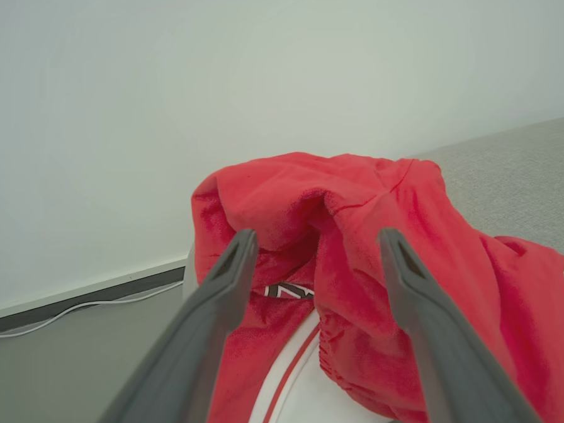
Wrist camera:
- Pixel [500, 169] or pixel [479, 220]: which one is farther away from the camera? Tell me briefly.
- Pixel [500, 169] is further away.
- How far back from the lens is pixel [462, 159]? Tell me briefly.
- It's roughly 13.4 inches from the lens.
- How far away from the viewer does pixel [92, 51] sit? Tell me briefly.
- Estimated at 14.0 inches.
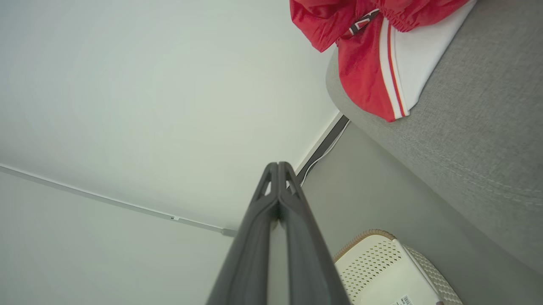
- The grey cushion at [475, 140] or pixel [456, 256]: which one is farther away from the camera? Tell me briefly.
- Pixel [456, 256] is further away.
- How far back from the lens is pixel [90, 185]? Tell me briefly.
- It's roughly 34.7 inches from the lens.
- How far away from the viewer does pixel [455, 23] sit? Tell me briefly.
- Estimated at 7.2 inches.
